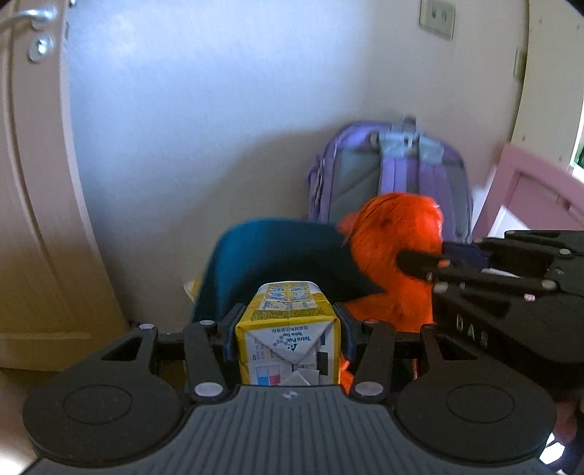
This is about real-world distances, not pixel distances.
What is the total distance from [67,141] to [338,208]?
0.505m

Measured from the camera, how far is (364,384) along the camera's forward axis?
60 millimetres

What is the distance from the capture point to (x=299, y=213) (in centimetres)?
58.6

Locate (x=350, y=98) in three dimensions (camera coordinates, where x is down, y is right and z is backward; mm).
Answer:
(-266, 114, -451)

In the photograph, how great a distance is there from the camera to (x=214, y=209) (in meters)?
0.565

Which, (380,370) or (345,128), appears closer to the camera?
(380,370)

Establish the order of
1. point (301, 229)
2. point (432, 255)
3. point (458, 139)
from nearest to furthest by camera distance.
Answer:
1. point (432, 255)
2. point (301, 229)
3. point (458, 139)

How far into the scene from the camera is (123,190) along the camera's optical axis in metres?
0.509

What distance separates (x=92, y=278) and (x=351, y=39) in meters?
0.734

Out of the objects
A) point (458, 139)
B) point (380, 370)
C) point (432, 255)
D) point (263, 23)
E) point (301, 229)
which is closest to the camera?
point (380, 370)

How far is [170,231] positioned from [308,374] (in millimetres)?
564

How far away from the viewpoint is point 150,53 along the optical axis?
360mm

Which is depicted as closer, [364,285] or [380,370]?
[380,370]

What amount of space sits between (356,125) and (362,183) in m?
0.111

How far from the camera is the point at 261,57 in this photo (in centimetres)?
39.7

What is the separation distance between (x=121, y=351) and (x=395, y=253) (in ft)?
0.518

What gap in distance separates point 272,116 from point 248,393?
48.5 centimetres

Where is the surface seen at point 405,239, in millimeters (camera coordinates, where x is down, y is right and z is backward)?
(-1, 74, -162)

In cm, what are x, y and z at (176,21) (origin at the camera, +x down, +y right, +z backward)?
(-38.9, -19.9, -33.3)

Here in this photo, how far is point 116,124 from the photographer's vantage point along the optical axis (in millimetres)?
427

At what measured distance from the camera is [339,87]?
1.439 ft

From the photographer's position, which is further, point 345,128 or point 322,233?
point 345,128

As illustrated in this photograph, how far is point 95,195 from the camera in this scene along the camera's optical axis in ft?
1.647
